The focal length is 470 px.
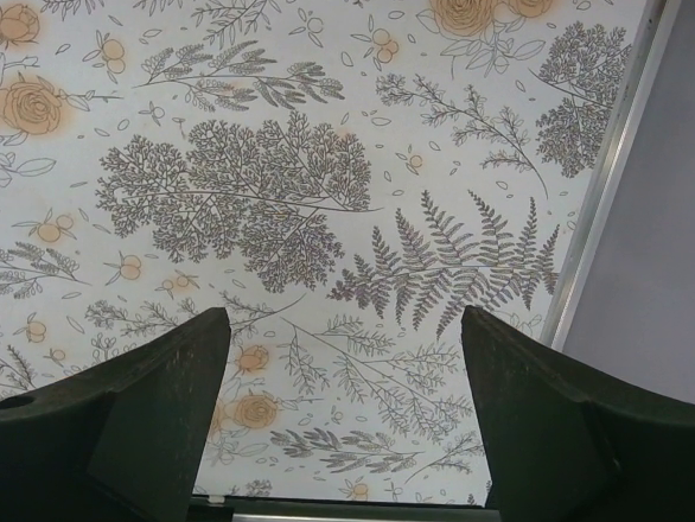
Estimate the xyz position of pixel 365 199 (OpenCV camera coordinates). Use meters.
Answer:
(0.011, -0.037, 0.283)

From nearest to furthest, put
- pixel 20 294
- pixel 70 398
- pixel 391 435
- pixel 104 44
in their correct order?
1. pixel 70 398
2. pixel 104 44
3. pixel 20 294
4. pixel 391 435

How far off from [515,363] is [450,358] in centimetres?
23.0

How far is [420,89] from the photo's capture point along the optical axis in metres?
0.268

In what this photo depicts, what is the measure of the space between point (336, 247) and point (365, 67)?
0.106 metres

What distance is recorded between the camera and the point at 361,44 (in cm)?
25.6

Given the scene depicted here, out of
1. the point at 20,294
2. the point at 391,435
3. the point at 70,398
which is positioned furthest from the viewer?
the point at 391,435

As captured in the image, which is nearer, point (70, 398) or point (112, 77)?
point (70, 398)

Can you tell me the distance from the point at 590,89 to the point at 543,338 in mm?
169

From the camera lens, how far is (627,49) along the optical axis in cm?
28.0

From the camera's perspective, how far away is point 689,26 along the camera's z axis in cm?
29.4

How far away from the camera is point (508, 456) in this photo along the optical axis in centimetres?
10.7

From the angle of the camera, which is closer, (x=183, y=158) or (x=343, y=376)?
(x=183, y=158)

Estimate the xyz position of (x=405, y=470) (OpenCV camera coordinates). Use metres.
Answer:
(0.043, 0.156, 0.346)

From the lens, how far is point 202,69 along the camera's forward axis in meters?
0.248

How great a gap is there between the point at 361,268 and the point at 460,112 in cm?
11.2

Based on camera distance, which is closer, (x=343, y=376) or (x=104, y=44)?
(x=104, y=44)

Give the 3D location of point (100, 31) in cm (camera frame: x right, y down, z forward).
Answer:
(-12.7, -11.8, 23.6)

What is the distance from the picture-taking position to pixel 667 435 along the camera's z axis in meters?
0.053

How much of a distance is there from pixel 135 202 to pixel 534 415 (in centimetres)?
24.1

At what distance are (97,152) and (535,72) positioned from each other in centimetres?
25.5

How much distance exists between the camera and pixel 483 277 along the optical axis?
30.9 cm

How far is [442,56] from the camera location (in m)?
0.265
